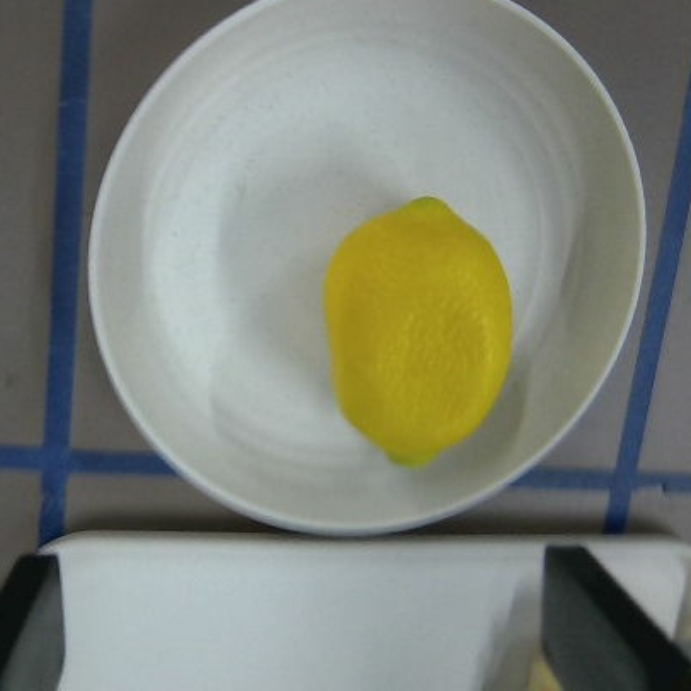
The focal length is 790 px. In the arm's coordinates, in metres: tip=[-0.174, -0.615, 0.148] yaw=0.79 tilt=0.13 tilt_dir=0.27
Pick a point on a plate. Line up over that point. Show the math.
Plate: at (358, 94)
Spot straight below the gripper: (231, 374)
Error right in the image ≈ 0.049 m
Error up in the image ≈ 0.103 m
Image right, in the arm's axes = (cos(yaw), sin(yaw)) = (cos(0.79), sin(0.79)) = (0.704, 0.710)
Image up, in the arm's axes = (-sin(yaw), cos(yaw)) = (-0.710, 0.704)
Move = error right × image right + error up × image up = 0.049 × (0.704, 0.710) + 0.103 × (-0.710, 0.704) = (-0.039, 0.107) m
New position = tip + move = (-0.174, -0.615) + (-0.039, 0.107) = (-0.213, -0.508) m
Length of the move = √((-0.039)² + 0.107²) = 0.114 m
Lined up before the move (within 0.02 m)? 0.114 ≥ 0.02, so no
